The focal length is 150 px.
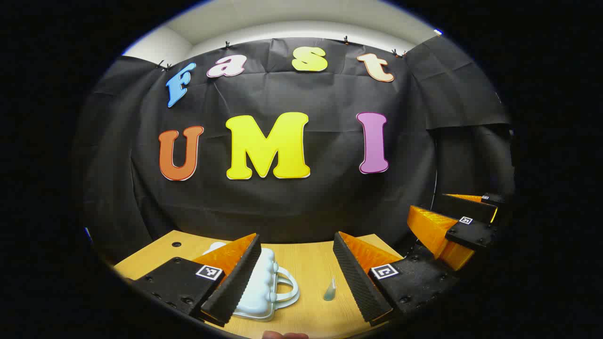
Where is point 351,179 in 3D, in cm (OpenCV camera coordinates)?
(21.5, 3.4, 60.4)

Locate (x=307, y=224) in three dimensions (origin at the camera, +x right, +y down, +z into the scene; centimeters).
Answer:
(3.0, 25.4, 60.4)

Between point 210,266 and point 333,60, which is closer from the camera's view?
point 210,266

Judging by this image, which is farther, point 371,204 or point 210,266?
point 371,204

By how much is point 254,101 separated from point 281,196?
1.600 ft

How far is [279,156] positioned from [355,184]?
0.34 metres

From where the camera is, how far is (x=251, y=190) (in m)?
0.58

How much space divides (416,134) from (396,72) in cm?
52.1

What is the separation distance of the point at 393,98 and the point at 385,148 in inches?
14.19

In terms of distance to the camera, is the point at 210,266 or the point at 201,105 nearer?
the point at 210,266

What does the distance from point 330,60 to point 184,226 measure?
4.222ft

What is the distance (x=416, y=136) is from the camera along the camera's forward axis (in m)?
0.60

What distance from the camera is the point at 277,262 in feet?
1.54

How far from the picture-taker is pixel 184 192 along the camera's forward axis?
568 millimetres

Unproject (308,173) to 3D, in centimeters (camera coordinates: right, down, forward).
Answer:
(3.2, 0.5, 59.3)

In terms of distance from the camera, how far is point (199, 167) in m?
0.57

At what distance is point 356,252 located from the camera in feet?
0.31

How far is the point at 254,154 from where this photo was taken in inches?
22.95

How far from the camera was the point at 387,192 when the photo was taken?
61.7cm

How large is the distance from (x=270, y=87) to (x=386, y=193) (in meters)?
0.78

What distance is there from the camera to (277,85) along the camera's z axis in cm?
59.2
